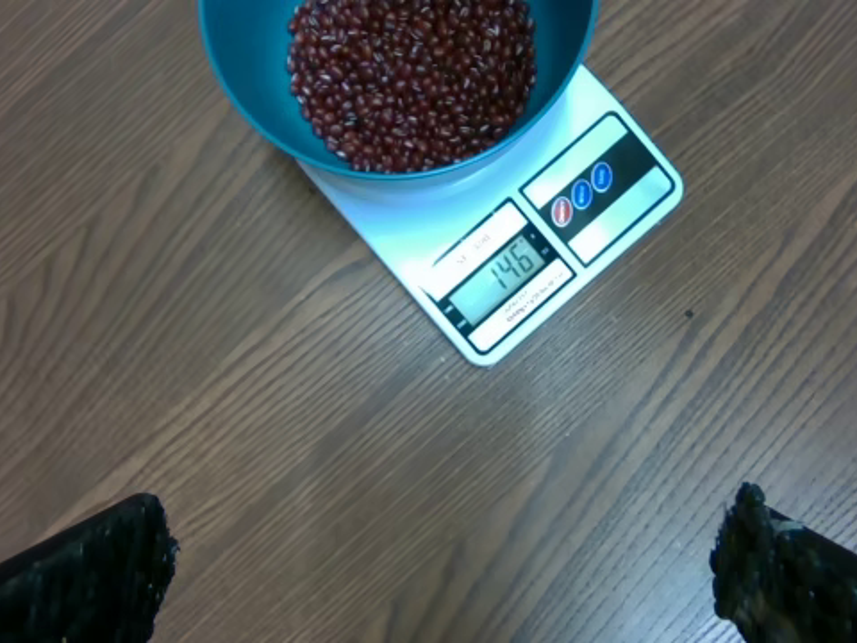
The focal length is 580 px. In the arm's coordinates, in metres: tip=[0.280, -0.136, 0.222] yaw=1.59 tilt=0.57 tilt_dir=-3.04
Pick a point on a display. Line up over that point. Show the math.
Display: pixel (513, 267)
Spot straight below the gripper: (473, 428)
Gap right in the picture ≈ 0.022 m
Gap up in the picture ≈ 0.088 m
Picture right, in the arm's axes = (cos(yaw), sin(yaw)) = (cos(1.59), sin(1.59)) = (-0.019, 1.000)
Picture up, in the arm's axes = (-sin(yaw), cos(yaw)) = (-1.000, -0.019)
Move = gap right × picture right + gap up × picture up = 0.022 × (-0.019, 1.000) + 0.088 × (-1.000, -0.019) = (-0.088, 0.020) m
New position = tip + move = (0.280, -0.136) + (-0.088, 0.020) = (0.192, -0.116) m
Distance to move = √((-0.088)² + 0.020²) = 0.090 m
Lined up already (within 0.02 m)? 0.090 ≥ 0.02, so no
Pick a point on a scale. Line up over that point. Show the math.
Scale: pixel (493, 234)
Spot straight below the gripper: (473, 428)
Gap right in the picture ≈ 0.011 m
Gap up in the picture ≈ 0.104 m
Picture right, in the arm's axes = (cos(yaw), sin(yaw)) = (cos(1.59), sin(1.59)) = (-0.019, 1.000)
Picture up, in the arm's axes = (-sin(yaw), cos(yaw)) = (-1.000, -0.019)
Move = gap right × picture right + gap up × picture up = 0.011 × (-0.019, 1.000) + 0.104 × (-1.000, -0.019) = (-0.104, 0.009) m
New position = tip + move = (0.280, -0.136) + (-0.104, 0.009) = (0.176, -0.127) m
Distance to move = √((-0.104)² + 0.009²) = 0.104 m
Lined up already (within 0.02 m)? 0.104 ≥ 0.02, so no
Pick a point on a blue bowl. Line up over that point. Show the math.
Blue bowl: pixel (247, 36)
Spot straight below the gripper: (473, 428)
Gap right in the picture ≈ -0.103 m
Gap up in the picture ≈ 0.184 m
Picture right, in the arm's axes = (cos(yaw), sin(yaw)) = (cos(1.59), sin(1.59)) = (-0.019, 1.000)
Picture up, in the arm's axes = (-sin(yaw), cos(yaw)) = (-1.000, -0.019)
Move = gap right × picture right + gap up × picture up = -0.103 × (-0.019, 1.000) + 0.184 × (-1.000, -0.019) = (-0.182, -0.106) m
New position = tip + move = (0.280, -0.136) + (-0.182, -0.106) = (0.098, -0.242) m
Distance to move = √((-0.182)² + (-0.106)²) = 0.211 m
Lined up already (within 0.02 m)? 0.211 ≥ 0.02, so no
